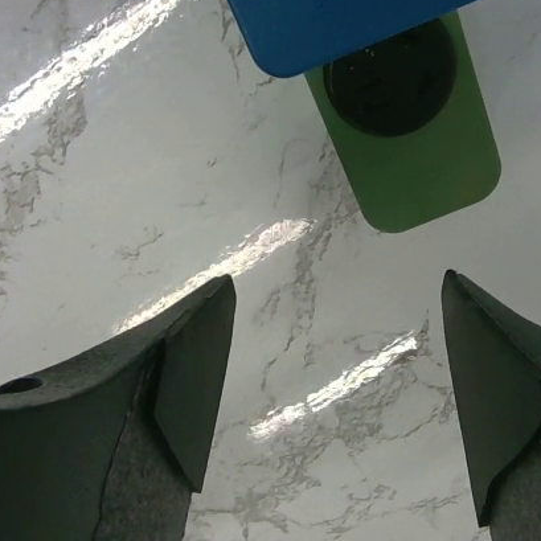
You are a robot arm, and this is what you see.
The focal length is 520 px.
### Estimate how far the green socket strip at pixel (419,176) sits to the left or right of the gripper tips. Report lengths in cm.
Right: 2.6 centimeters

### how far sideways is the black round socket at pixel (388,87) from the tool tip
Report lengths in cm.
Right: 1.5 centimeters

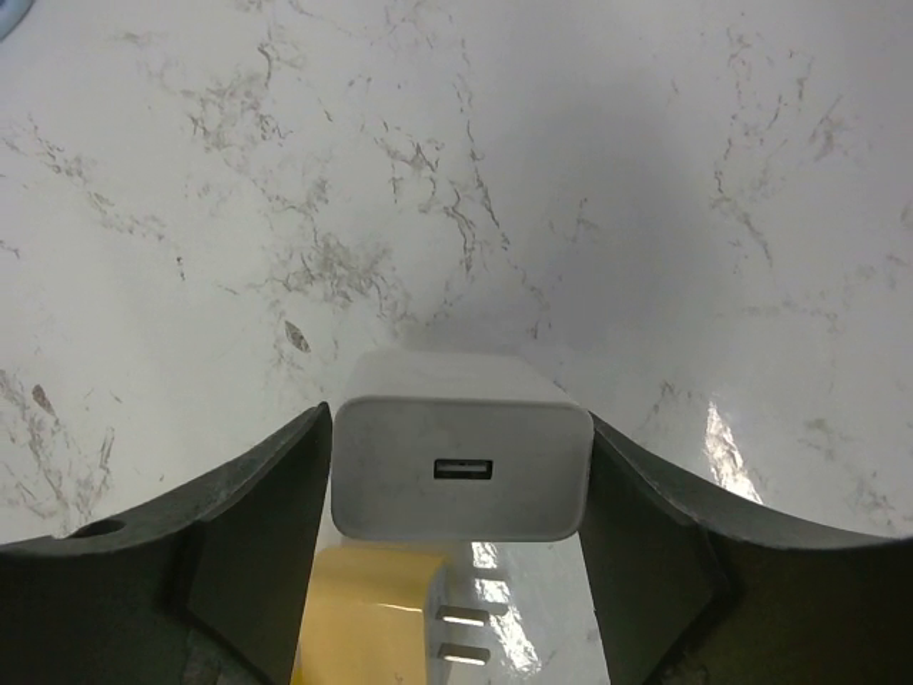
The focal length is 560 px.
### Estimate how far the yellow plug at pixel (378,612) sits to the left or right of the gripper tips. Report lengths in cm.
Left: 2.0 centimeters

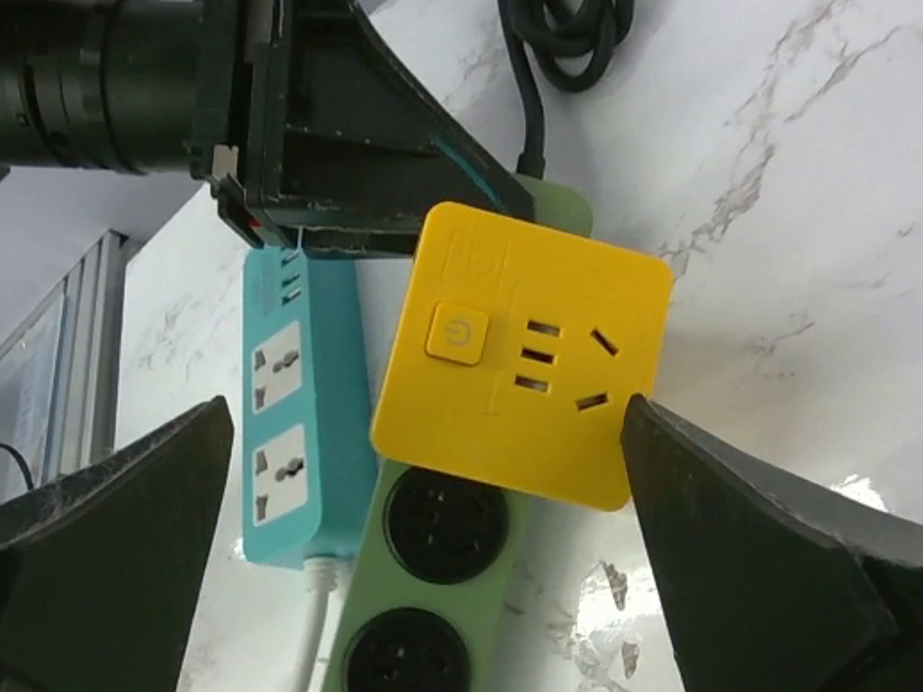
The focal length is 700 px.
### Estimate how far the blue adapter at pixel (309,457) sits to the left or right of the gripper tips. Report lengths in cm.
Left: 4.7 centimeters

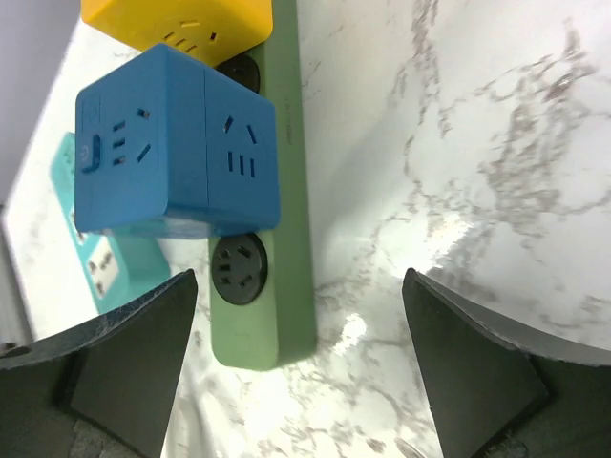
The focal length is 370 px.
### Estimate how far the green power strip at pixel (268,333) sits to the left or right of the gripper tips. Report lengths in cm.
Left: 1.4 centimeters

